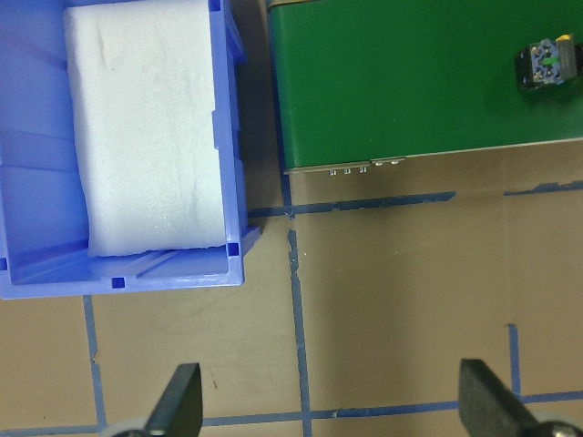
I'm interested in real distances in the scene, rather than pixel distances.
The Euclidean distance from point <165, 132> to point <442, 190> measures 30.3 cm.
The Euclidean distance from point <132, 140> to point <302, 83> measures 18.5 cm.
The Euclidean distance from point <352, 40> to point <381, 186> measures 15.6 cm.
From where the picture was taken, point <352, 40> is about 38.7 cm away.
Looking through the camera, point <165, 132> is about 43.4 cm away.
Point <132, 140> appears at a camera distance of 43.5 cm.
